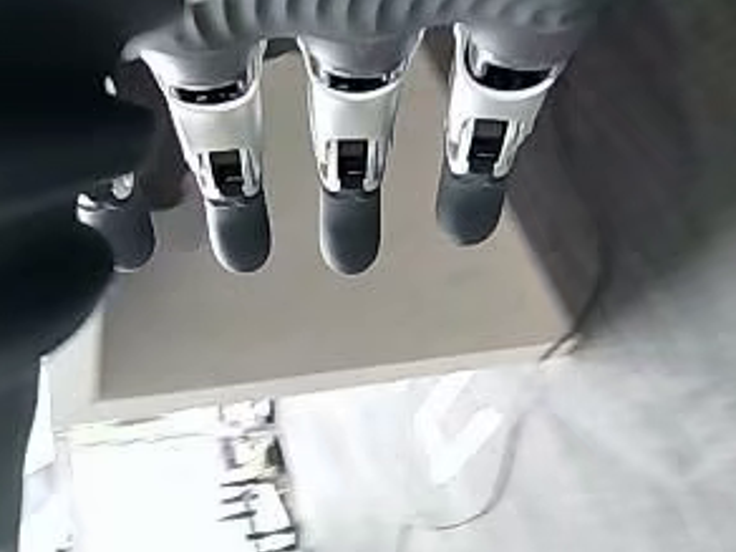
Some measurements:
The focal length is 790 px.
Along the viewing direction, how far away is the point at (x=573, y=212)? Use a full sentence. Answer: In camera coordinates, the point at (x=573, y=212) has a depth of 120.9 centimeters.
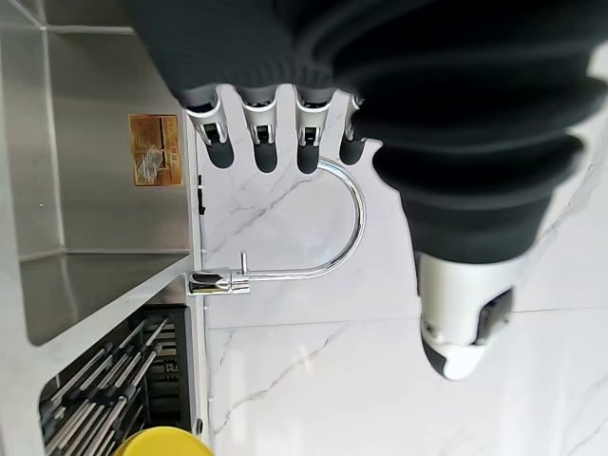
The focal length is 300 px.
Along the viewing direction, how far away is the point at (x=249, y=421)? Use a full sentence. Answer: In camera coordinates, the point at (x=249, y=421) has a depth of 62.9 centimeters.
